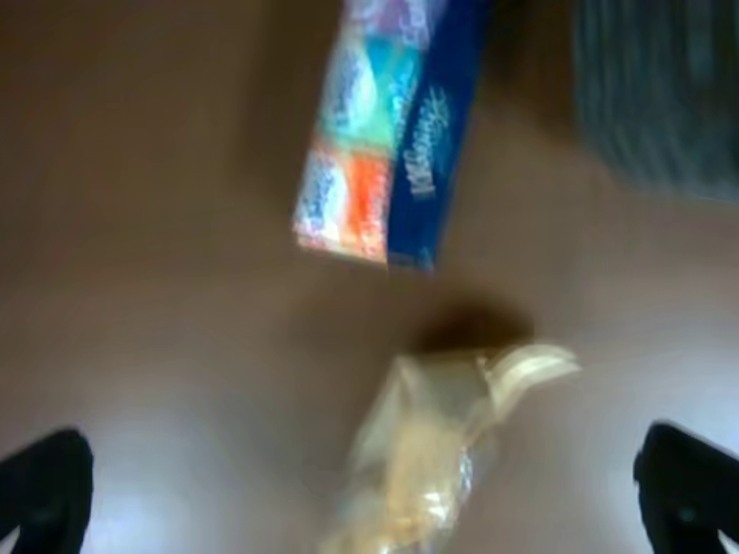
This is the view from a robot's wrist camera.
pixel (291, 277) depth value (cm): 31.9
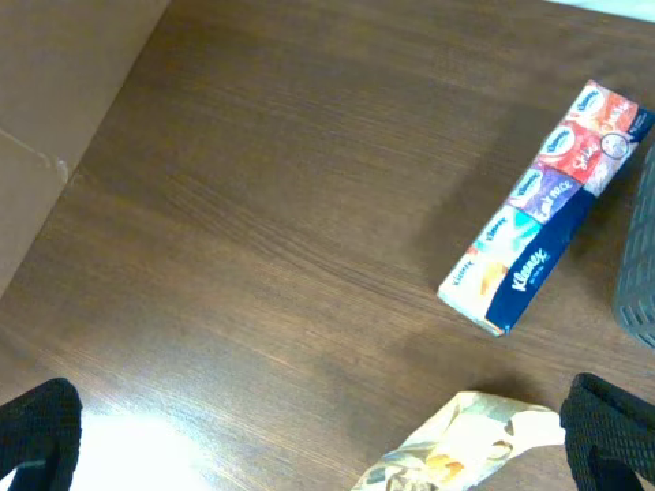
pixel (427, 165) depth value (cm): 50.7
